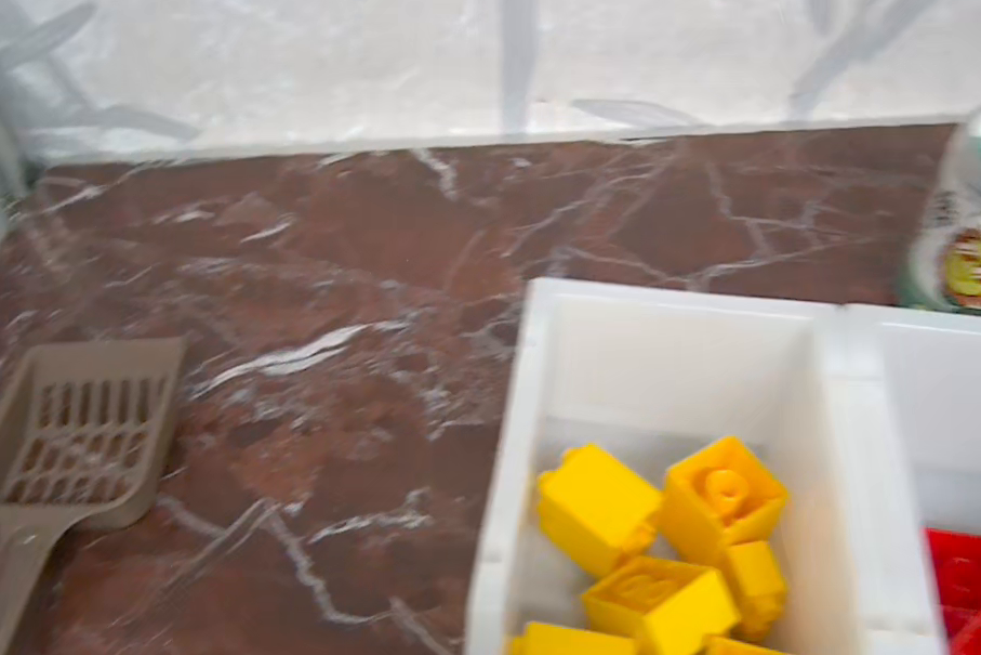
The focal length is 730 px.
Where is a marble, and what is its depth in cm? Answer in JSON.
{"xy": [241, 641], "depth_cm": 30.3}
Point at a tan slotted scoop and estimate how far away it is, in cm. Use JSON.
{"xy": [76, 442], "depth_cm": 37.7}
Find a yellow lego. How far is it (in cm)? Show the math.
Location: (601, 500)
Opposite edges: (554, 470), (642, 549)
Size in the image = √((642 - 554)² + (549 - 470)²) = 118 px
True size ≈ 4.5 cm
Depth = focal length × true size / size in the image = 730 × 4.5 / 118 = 27.8 cm
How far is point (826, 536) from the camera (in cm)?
23.9
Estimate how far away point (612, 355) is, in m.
0.317
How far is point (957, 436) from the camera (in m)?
0.305
